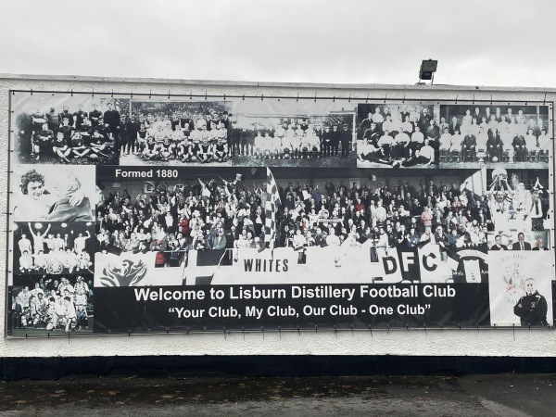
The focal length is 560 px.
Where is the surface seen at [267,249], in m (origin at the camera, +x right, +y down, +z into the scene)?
(-0.14, 0.55, 7.43)

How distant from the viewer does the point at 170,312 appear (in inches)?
289

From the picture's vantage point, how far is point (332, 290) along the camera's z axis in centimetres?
746

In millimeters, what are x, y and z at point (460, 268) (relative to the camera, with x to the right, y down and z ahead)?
(2472, 811, 7555)

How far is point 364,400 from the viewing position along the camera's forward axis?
6781mm

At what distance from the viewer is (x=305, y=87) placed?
24.9 feet

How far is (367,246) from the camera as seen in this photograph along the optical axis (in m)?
7.50

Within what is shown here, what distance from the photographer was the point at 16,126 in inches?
287

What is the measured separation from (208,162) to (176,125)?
2.17 ft

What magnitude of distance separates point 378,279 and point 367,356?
113 centimetres

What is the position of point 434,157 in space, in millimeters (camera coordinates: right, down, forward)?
(2144, -693, 7641)

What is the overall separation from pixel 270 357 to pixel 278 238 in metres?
1.68

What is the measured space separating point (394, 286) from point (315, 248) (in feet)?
3.88

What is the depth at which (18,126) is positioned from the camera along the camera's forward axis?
23.9 ft

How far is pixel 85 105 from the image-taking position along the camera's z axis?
739 cm

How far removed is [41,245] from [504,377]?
652 cm

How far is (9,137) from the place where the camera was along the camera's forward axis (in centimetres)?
726

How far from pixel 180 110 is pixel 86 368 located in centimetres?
374
